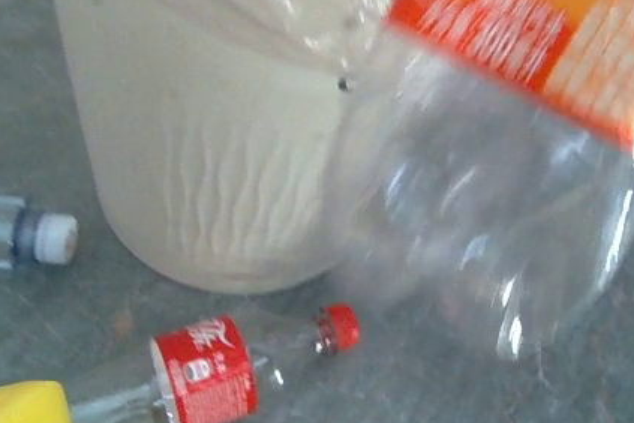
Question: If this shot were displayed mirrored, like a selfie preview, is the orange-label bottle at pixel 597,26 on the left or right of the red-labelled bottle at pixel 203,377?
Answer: left

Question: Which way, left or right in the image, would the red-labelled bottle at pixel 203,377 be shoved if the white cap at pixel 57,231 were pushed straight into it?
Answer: right

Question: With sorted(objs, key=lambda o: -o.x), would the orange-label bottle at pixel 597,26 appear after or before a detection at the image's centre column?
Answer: before

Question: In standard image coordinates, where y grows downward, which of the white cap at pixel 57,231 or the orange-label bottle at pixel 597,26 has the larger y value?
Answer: the white cap

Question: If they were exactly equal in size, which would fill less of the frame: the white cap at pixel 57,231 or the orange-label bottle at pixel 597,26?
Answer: the white cap

